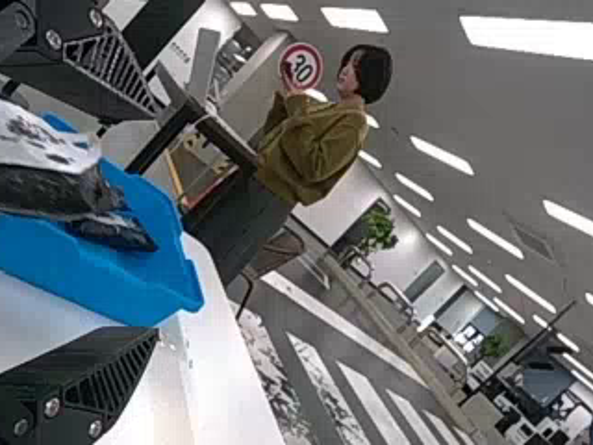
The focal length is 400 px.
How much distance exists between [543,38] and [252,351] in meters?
2.672

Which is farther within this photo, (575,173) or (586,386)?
(586,386)

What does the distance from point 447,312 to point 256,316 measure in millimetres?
4289

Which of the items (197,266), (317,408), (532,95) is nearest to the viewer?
(197,266)

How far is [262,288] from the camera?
3826mm

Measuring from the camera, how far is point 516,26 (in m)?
2.562

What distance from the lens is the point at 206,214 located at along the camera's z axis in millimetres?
1575

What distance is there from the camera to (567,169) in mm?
3538

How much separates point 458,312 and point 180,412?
6.656 m

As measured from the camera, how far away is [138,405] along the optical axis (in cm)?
38.2

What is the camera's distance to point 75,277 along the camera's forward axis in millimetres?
403

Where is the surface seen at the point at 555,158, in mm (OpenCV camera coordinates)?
(2332, -577, 3574)

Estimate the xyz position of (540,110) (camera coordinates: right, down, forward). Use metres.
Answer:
(1.988, -0.916, 3.233)

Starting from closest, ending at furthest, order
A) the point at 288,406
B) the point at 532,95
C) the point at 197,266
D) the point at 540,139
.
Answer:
the point at 197,266, the point at 288,406, the point at 532,95, the point at 540,139

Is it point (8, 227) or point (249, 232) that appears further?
point (249, 232)

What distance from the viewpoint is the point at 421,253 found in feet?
21.050

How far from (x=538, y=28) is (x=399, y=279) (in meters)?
4.495

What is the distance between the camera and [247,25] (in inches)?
245.82

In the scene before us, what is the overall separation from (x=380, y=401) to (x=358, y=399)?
0.545m

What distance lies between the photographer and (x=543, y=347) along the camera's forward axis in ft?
19.850

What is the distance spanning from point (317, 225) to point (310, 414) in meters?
3.915

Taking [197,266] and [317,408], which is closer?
[197,266]

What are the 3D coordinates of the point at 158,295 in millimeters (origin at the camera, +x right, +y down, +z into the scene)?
(-151, 80, 442)
